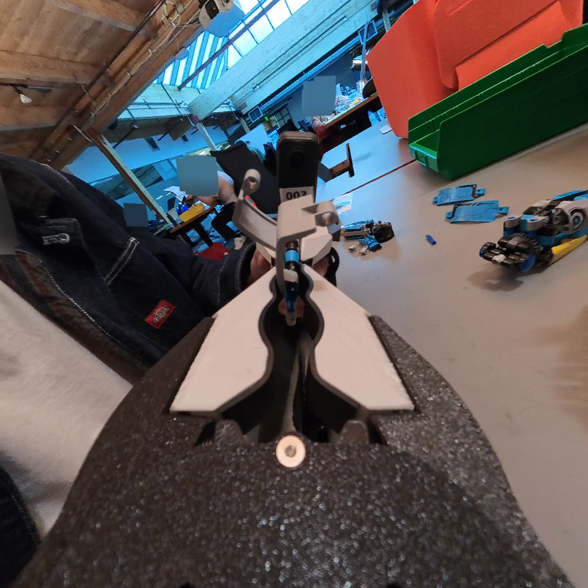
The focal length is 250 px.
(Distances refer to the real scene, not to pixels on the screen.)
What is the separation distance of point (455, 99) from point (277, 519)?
2.441 feet

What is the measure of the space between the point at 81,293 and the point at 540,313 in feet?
1.464

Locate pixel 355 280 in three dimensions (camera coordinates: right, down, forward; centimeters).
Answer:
(8.9, -2.0, 35.8)

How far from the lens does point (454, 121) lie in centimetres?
38.5

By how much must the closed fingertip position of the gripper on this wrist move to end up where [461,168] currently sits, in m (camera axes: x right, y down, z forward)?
(0.292, -0.204, 0.278)

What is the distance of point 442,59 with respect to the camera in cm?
49.6

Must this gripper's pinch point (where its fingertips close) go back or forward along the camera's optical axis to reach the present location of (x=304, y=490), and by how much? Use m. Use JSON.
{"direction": "back", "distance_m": 0.106}

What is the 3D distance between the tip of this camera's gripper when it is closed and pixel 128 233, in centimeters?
33.5

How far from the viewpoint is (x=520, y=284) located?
0.224m

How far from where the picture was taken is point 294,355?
290 mm

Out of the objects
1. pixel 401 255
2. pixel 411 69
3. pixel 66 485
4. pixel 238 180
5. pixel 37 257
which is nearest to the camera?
pixel 66 485

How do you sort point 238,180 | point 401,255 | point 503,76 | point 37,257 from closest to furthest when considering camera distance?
point 37,257, point 401,255, point 503,76, point 238,180

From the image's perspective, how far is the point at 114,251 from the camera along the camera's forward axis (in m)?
0.331

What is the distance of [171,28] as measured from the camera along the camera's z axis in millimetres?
3745

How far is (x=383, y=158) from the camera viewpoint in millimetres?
813

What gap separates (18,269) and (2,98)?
5660 millimetres

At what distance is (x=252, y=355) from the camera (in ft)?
0.258

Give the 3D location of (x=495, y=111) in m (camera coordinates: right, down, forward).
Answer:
(0.305, -0.277, 0.374)

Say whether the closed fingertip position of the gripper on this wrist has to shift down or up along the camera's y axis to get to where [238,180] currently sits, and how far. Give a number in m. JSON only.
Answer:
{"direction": "up", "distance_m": 0.502}

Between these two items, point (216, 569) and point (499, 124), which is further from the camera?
point (499, 124)

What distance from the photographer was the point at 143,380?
0.071 meters

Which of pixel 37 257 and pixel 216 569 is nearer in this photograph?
pixel 216 569

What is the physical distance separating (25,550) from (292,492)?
309 millimetres

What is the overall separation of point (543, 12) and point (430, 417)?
2.669 ft

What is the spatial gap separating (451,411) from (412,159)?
2.472ft

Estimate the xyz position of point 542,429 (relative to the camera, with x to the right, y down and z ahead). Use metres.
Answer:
(0.146, 0.079, 0.145)

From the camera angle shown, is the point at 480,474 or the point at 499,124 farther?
the point at 499,124
